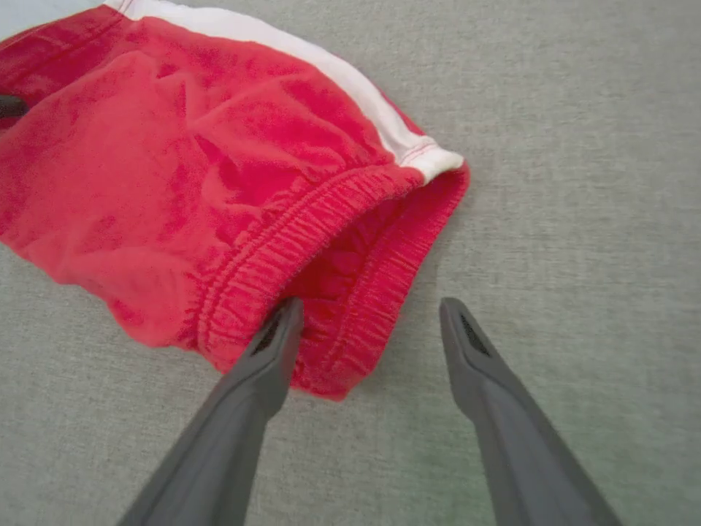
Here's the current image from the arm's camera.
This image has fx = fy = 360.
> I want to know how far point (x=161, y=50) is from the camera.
Estimated at 21.4 cm.
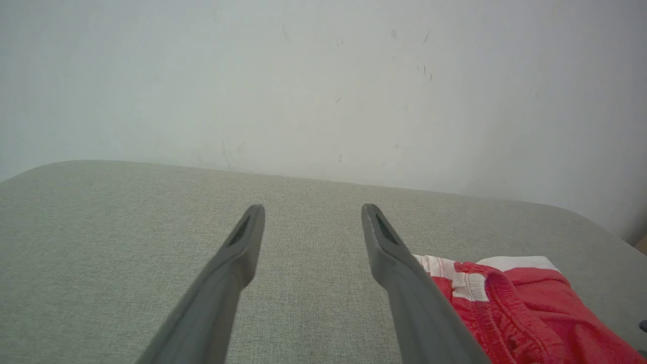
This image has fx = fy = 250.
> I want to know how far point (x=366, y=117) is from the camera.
Estimated at 54.1 cm.
